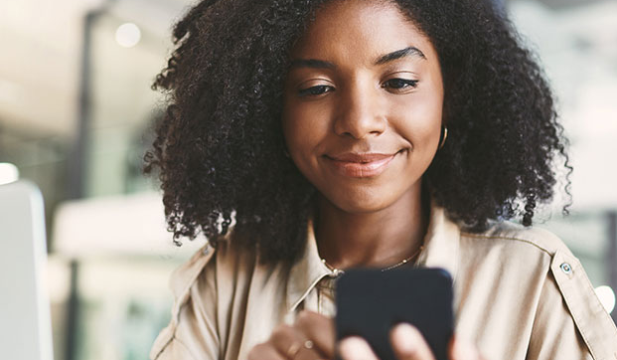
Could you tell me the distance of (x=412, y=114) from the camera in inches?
48.1

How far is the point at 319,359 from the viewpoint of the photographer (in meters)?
0.71

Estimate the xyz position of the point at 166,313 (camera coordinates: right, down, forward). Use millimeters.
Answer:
(-689, 648, 4404)

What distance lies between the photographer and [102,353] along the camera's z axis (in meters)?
4.63

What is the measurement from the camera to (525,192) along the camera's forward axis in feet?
4.74

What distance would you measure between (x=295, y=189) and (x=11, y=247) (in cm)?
86

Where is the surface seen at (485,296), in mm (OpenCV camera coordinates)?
(237, 158, 1247)

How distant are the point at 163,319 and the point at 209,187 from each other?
3.10 meters

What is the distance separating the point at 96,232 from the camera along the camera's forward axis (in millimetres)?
4825

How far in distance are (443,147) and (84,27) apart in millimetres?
3859

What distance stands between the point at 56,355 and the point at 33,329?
13.5 ft

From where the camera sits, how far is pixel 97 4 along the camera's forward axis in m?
4.89

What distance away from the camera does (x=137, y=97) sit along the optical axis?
16.1ft

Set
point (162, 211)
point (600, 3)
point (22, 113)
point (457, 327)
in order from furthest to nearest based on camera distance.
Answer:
1. point (22, 113)
2. point (600, 3)
3. point (162, 211)
4. point (457, 327)

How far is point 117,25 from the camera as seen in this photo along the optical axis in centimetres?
490

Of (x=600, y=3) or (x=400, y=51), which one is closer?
(x=400, y=51)

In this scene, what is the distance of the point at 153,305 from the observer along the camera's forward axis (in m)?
4.52

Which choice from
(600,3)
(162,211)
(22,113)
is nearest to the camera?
(162,211)

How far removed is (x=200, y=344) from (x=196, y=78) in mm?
398

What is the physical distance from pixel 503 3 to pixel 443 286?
1.55 metres

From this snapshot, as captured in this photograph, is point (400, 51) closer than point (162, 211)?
Yes

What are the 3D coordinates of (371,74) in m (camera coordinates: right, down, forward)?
(0.08, -0.14, 1.22)
